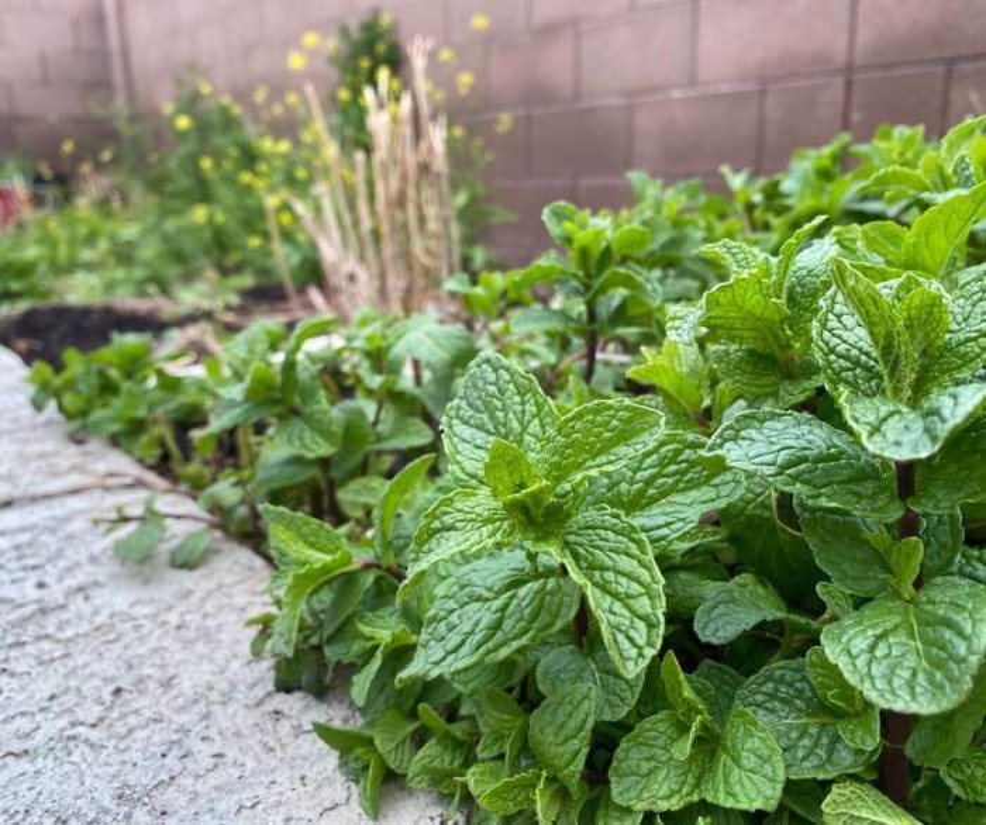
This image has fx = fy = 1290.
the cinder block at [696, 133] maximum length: 0.37 m.
